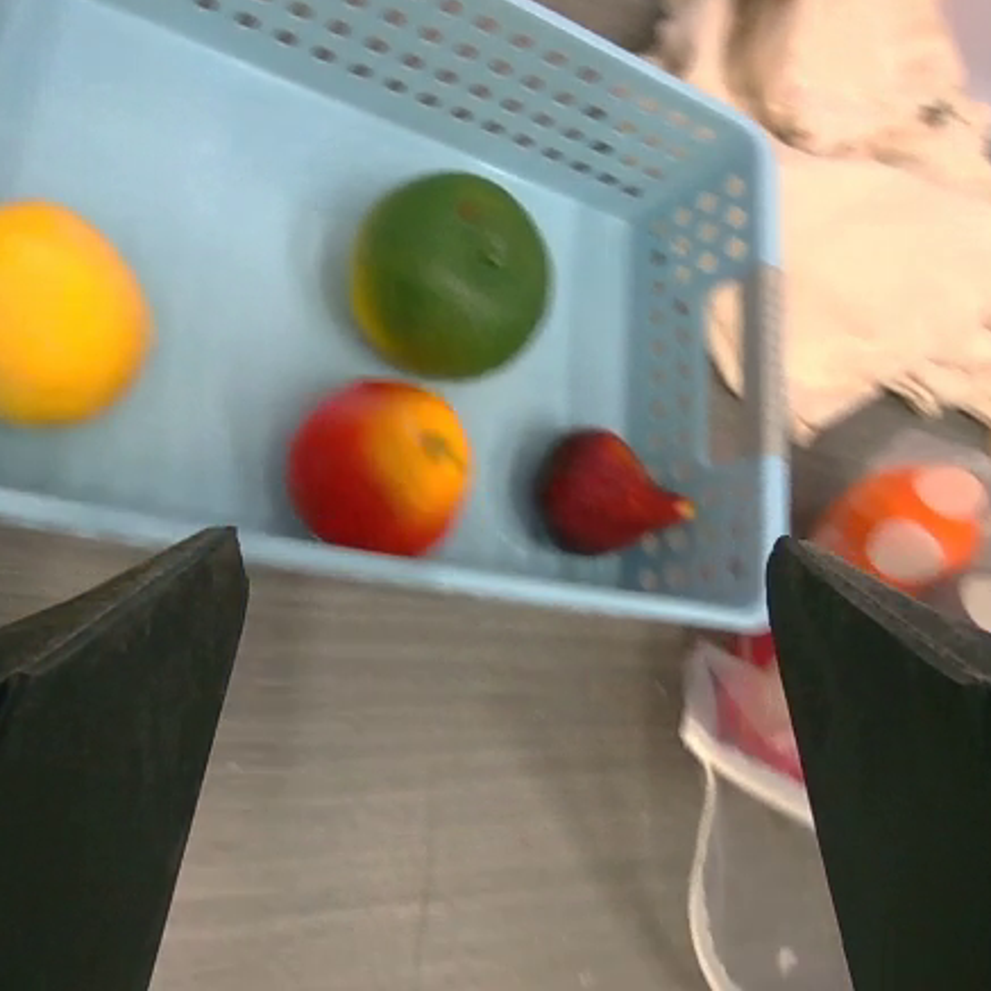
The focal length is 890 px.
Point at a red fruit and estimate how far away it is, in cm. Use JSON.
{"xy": [599, 502], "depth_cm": 33.2}
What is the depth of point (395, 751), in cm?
31.4
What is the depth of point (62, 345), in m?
0.240
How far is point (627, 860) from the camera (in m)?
0.352
